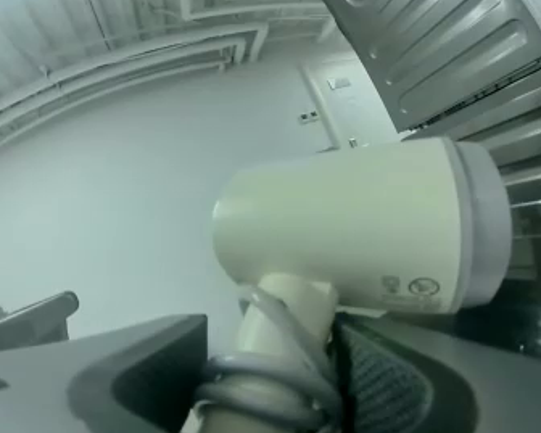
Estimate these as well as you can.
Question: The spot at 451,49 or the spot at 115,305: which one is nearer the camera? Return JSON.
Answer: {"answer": "spot at 451,49"}

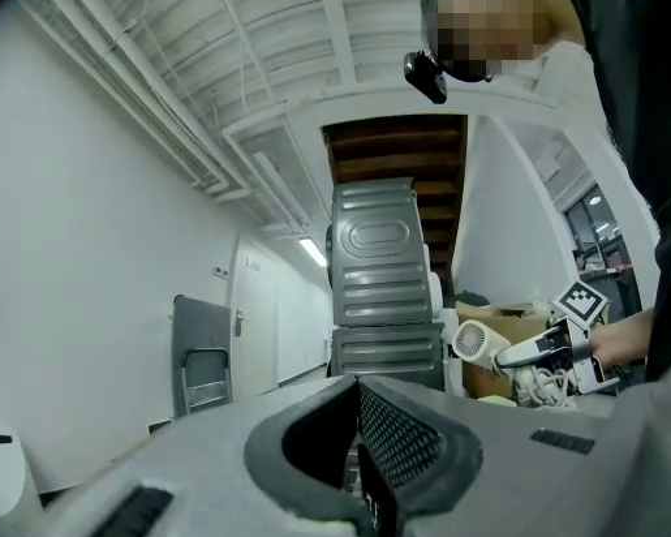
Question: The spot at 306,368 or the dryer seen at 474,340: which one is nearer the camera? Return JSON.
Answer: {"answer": "dryer seen at 474,340"}

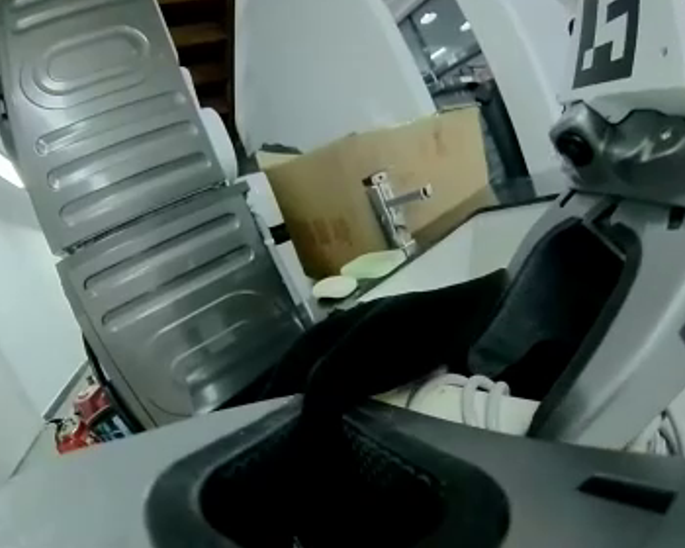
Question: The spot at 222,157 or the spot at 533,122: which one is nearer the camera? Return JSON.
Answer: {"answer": "spot at 222,157"}

